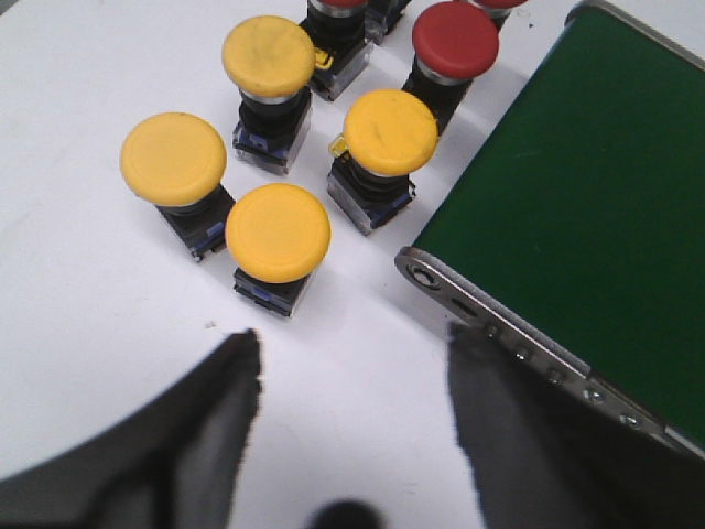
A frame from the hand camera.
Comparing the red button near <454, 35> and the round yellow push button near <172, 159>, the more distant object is the red button.
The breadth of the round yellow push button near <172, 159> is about 4 centimetres.
